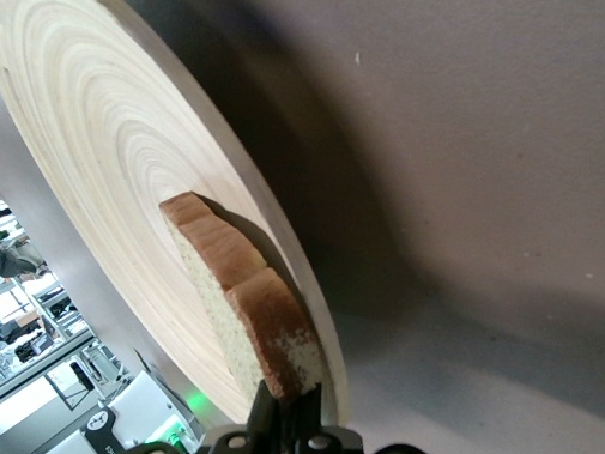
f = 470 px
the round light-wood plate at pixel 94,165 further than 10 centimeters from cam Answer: yes
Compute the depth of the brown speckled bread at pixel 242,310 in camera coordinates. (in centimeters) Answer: 14.6 centimeters
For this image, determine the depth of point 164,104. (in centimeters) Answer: 19.8 centimeters
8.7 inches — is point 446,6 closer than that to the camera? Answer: yes
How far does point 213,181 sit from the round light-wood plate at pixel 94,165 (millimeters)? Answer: 156 millimeters
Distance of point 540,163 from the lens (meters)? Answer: 0.111 meters
